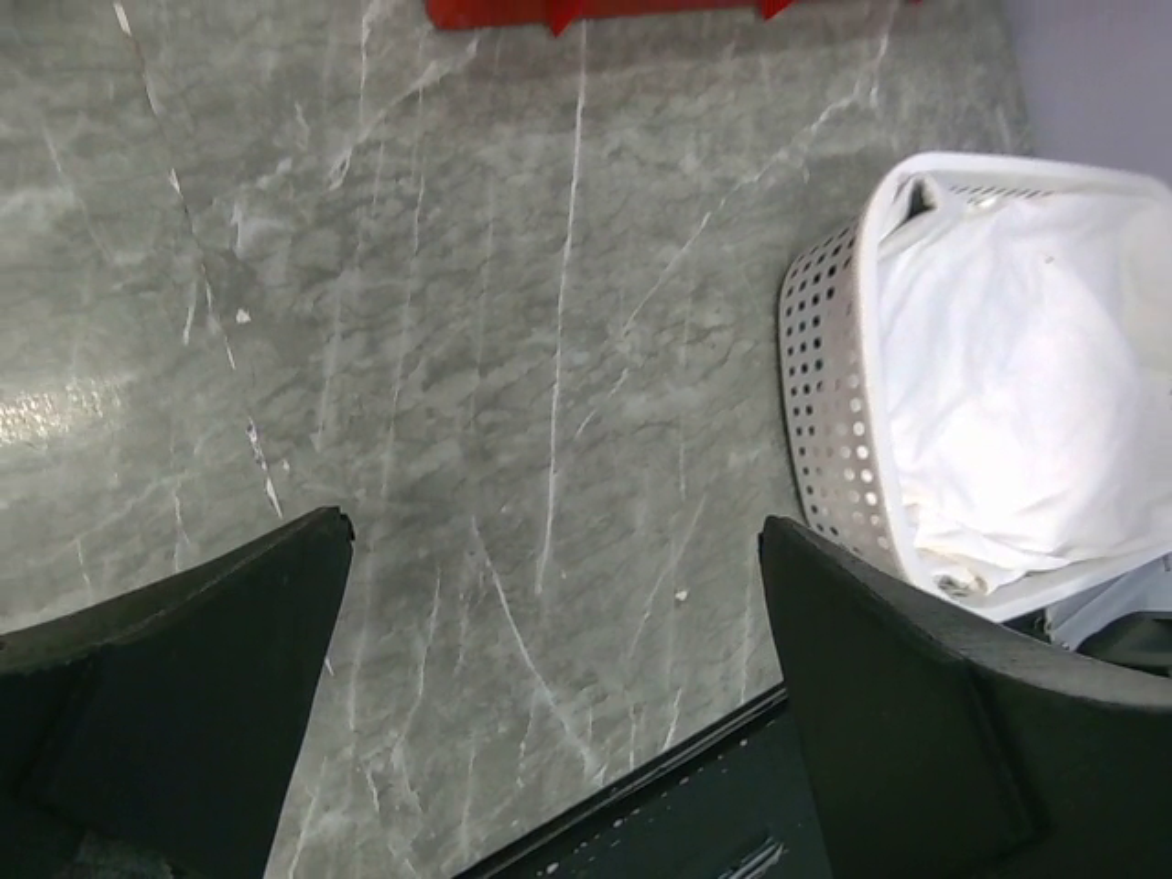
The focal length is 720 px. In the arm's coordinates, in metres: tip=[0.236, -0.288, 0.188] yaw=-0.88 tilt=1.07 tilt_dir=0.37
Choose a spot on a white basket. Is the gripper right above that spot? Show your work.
White basket: pixel (832, 383)
Where the gripper would land: (363, 520)
Gap right in the image ~ 0.214 m
Gap up in the image ~ 0.071 m
Image right, in the arm's axes = (cos(yaw), sin(yaw)) = (cos(-0.88), sin(-0.88)) = (0.637, -0.771)
Image up, in the arm's axes = (-sin(yaw), cos(yaw)) = (0.771, 0.637)
Move = gap right * image right + gap up * image up = 0.214 * (0.637, -0.771) + 0.071 * (0.771, 0.637) = (0.191, -0.120) m
Goal = tip + move = (0.236, -0.288) + (0.191, -0.120) = (0.427, -0.408) m
Distance to move = sqrt(0.191**2 + (-0.120)**2) = 0.226 m
Lined up (within 0.02 m)? 0.226 >= 0.02, so no
